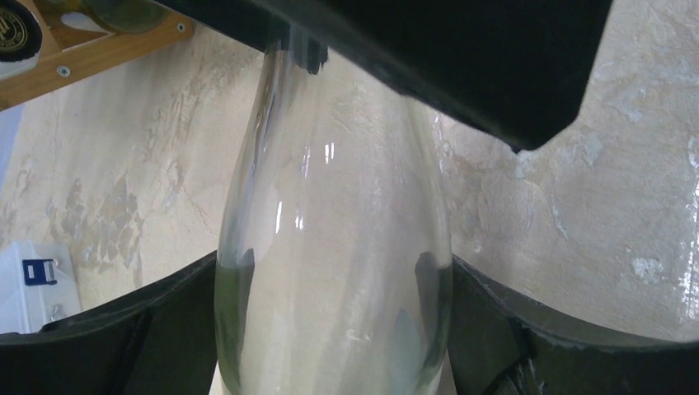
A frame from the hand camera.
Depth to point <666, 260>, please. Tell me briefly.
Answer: Looks like 0.158 m.
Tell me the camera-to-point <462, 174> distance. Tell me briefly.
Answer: Around 0.203 m.
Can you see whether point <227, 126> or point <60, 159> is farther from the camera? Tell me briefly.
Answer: My answer is point <60, 159>.
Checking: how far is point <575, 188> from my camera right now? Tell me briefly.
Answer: Estimated at 0.177 m.
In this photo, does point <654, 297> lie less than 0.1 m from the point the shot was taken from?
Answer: No.
